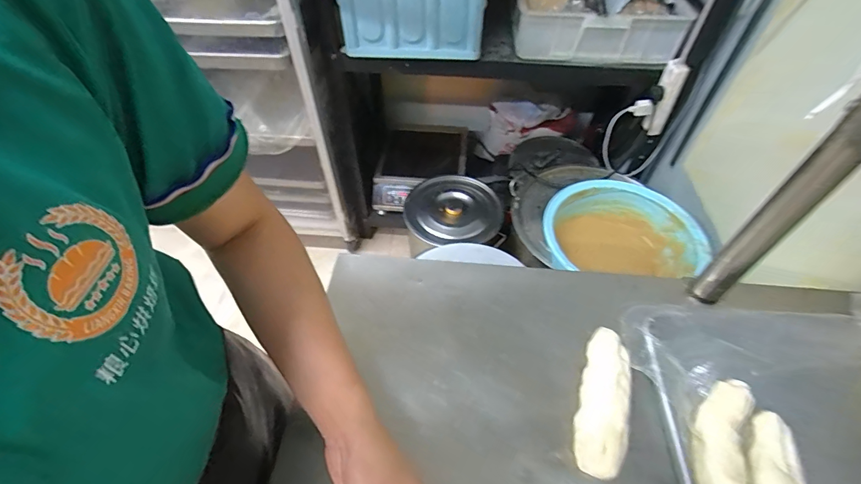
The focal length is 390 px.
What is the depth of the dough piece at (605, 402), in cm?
44.2
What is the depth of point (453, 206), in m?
1.25
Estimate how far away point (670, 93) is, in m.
1.03
